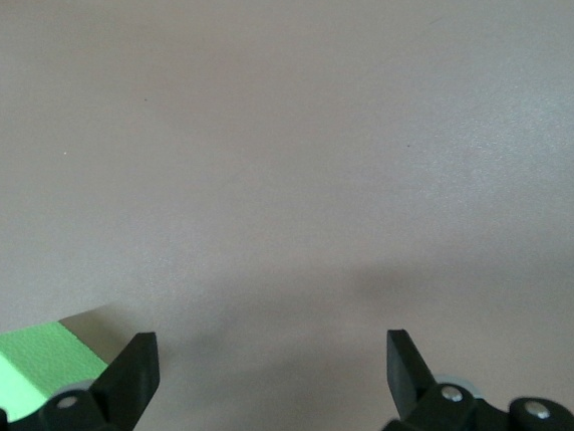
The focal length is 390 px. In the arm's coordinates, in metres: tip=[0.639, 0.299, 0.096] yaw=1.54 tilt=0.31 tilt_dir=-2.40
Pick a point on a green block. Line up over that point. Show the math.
Green block: pixel (27, 363)
Going straight down, the gripper lands at: (313, 298)
Gap right in the picture ≈ -0.174 m
Gap up in the picture ≈ -0.036 m
Picture right, in the arm's axes = (cos(yaw), sin(yaw)) = (cos(1.54), sin(1.54)) = (0.031, 1.000)
Picture up, in the arm's axes = (-sin(yaw), cos(yaw)) = (-1.000, 0.031)
Move = gap right · picture right + gap up · picture up = -0.174 · (0.031, 1.000) + (-0.036) · (-1.000, 0.031) = (0.031, -0.175) m
New position = tip + move = (0.639, 0.299) + (0.031, -0.175) = (0.670, 0.124) m
Length of the move = √(0.031² + (-0.175)²) = 0.178 m
Lined up already (within 0.02 m)? 0.178 ≥ 0.02, so no
